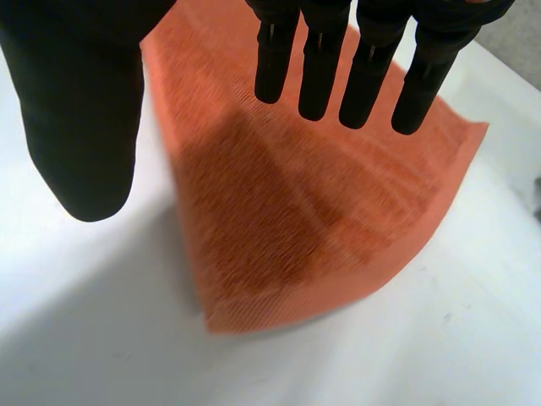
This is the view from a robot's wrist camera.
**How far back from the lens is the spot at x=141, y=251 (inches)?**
Approximately 6.9 in.

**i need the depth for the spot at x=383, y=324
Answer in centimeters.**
About 19.6 cm from the camera.

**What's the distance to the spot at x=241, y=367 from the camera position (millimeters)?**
It's about 161 mm away.

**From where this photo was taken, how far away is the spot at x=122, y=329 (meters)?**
The camera is 0.156 m from the spot at x=122, y=329.

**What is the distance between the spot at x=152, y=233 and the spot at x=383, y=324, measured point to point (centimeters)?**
14.3 cm or so.

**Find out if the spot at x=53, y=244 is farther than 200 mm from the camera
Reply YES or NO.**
NO

